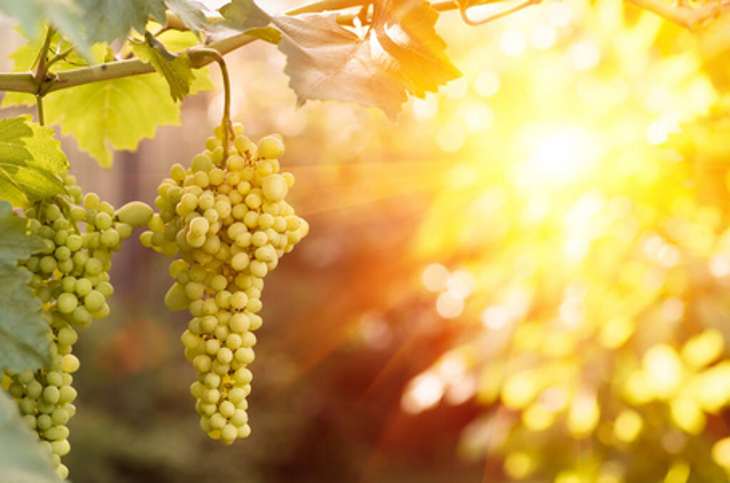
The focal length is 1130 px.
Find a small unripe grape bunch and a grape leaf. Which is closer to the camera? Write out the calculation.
Small unripe grape bunch: pixel (224, 263), depth ≈ 66.8 cm
Grape leaf: pixel (113, 113), depth ≈ 84.8 cm
Depths: 66.8 < 84.8
Closer: small unripe grape bunch
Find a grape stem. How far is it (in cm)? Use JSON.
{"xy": [225, 95], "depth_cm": 64.6}
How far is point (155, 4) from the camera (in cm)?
62.2
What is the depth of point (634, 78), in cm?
127.0
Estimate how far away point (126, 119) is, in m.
0.85
